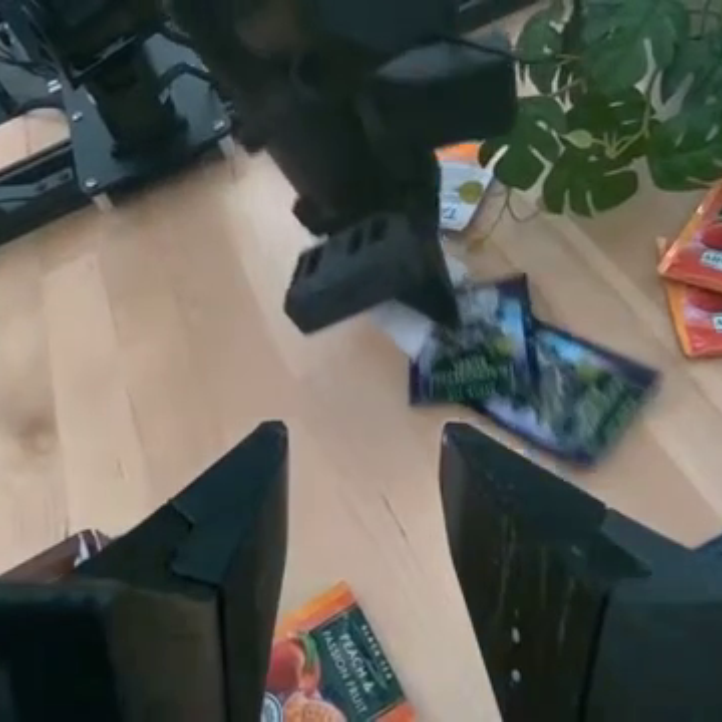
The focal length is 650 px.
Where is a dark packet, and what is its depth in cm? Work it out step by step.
Location: (470, 364)
Opposite edges: (425, 341), (527, 337)
Span in pixels = sqrt((527 - 425)**2 + (341 - 337)**2) = 102 px
Real span ~ 5.3 cm
Depth = focal length * real span / span in pixels = 650 * 5.3 / 102 = 33.8 cm
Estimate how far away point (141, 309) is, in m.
0.434
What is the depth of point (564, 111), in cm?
34.4
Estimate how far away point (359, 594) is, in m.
0.288
